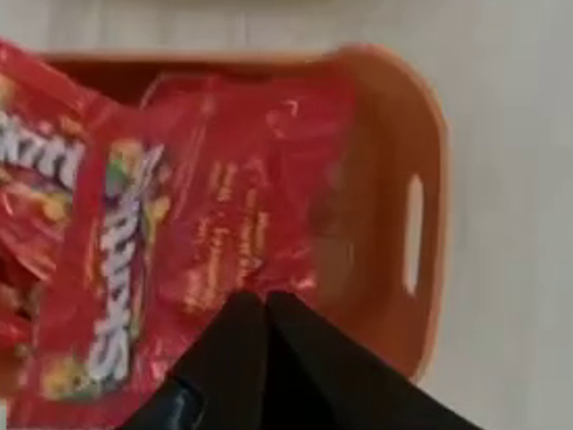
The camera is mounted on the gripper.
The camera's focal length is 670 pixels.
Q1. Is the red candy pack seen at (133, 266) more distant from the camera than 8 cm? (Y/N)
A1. Y

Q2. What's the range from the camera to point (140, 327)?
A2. Roughly 16.6 cm

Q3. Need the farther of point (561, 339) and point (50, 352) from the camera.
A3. Point (561, 339)

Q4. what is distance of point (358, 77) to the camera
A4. Roughly 19.2 cm

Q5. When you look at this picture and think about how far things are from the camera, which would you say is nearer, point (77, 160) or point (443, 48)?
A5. Point (77, 160)

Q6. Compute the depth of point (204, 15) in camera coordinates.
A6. Roughly 23.0 cm

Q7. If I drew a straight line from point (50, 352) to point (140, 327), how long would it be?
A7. Roughly 2.3 cm

